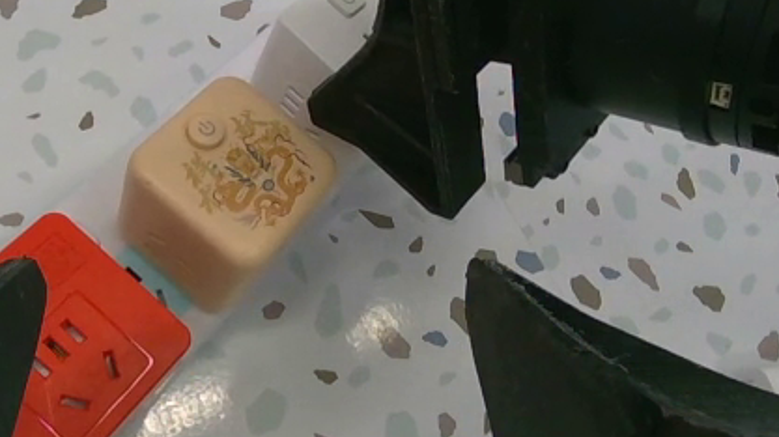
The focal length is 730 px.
Question: How wide is the beige cube at pixel [228, 176] where the fingers would close on it?
Answer: 7.1 centimeters

Question: Quick one: depth of the beige cube at pixel [228, 176]?
Answer: 24.1 centimeters

